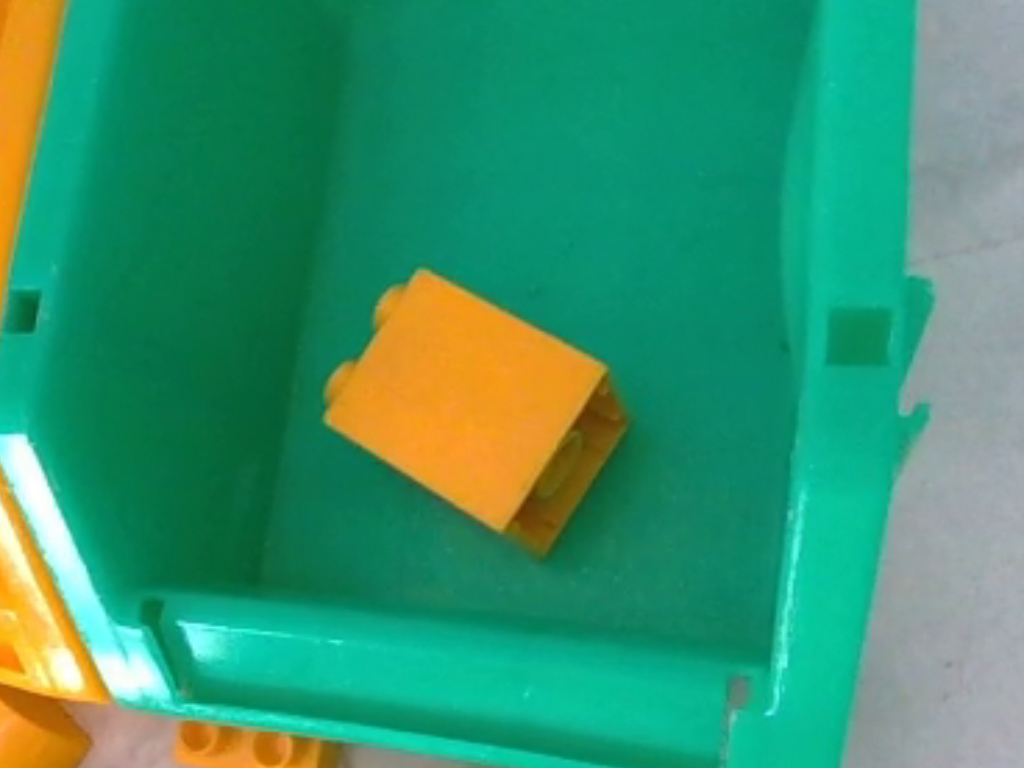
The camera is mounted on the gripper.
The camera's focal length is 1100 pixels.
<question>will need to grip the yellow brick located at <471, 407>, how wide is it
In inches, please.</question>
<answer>1.2 inches</answer>
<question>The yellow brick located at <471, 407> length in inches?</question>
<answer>1.9 inches</answer>
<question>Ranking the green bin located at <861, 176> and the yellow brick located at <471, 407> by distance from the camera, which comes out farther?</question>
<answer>The yellow brick</answer>
